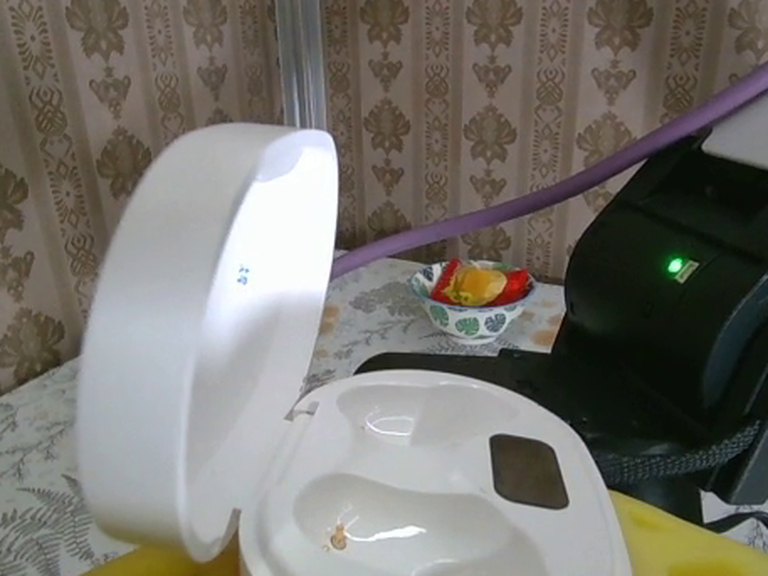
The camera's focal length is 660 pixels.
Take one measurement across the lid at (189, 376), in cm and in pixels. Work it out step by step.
Actual span ≈ 3.8 cm
Edges: (146, 543), (255, 124)
Apparent span = sqrt((255 - 146)^2 + (543 - 124)^2) = 433 px
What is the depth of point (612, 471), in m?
0.167
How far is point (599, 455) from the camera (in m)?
0.163
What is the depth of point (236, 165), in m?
0.056
